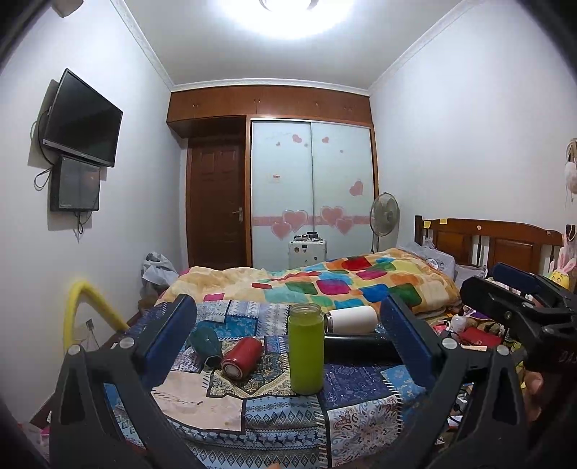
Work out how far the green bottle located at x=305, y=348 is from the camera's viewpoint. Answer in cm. About 33.1 cm.
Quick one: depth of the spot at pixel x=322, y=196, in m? About 2.465 m.
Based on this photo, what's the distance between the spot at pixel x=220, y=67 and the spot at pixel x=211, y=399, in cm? About 270.8 cm.
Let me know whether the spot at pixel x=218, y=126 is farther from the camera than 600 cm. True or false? False.
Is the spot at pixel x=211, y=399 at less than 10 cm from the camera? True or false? False.
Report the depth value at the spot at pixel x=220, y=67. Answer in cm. About 186.0 cm.
